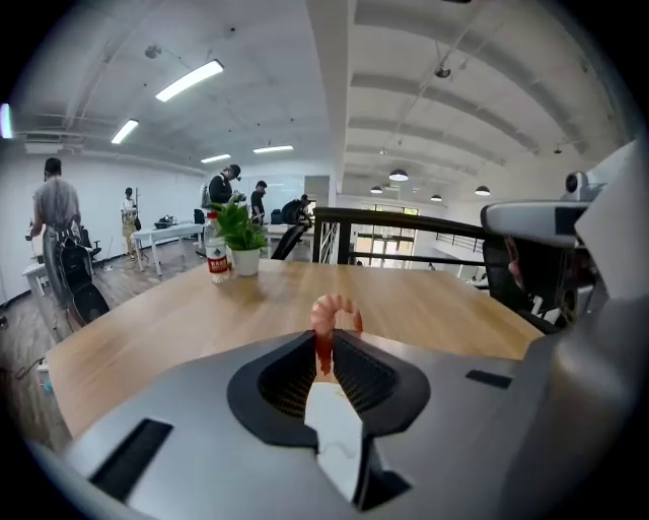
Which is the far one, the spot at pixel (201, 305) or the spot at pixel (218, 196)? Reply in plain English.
Comparing how far the spot at pixel (201, 305) and the spot at pixel (218, 196) are from the camera, the farther is the spot at pixel (218, 196).
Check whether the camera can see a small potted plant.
yes
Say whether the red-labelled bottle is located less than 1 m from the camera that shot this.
yes
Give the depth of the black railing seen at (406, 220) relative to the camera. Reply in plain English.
Looking through the camera, the black railing seen at (406, 220) is about 0.74 m away.
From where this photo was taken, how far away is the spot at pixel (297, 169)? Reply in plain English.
The depth of the spot at pixel (297, 169) is 5.08 m.
